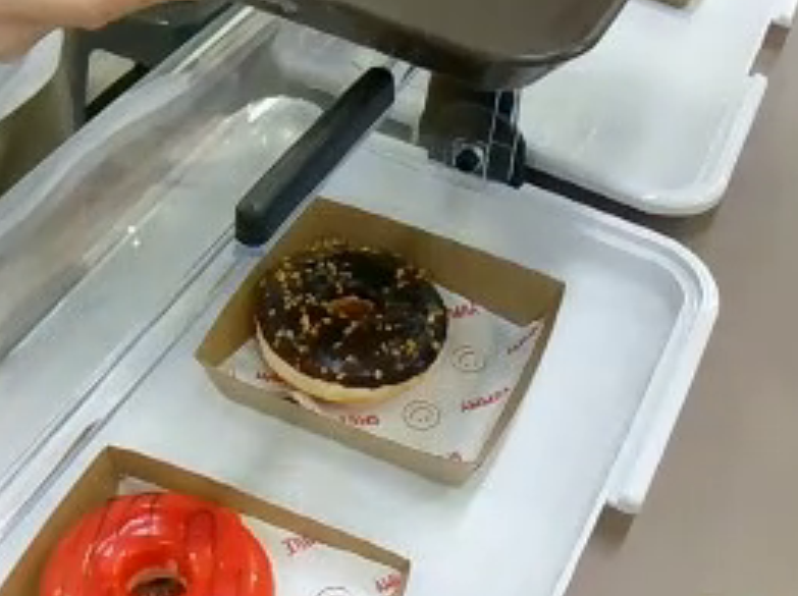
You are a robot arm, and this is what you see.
<question>Which of the red donut located at [160, 594] or the chocolate donut located at [356, 313] has the larger y coordinate if y increases downward in the image?</question>
<answer>the red donut</answer>
<question>A mislabeled point sits on the chocolate donut located at [356, 313] although it was supposed to mark the red donut located at [160, 594]. Is the mistake an offset to the right or left?</question>
<answer>right</answer>
<question>If a vertical crop line were drawn between the red donut located at [160, 594] and the chocolate donut located at [356, 313], which side, left or right, should you keep to retain the chocolate donut located at [356, 313]?</question>
<answer>right</answer>
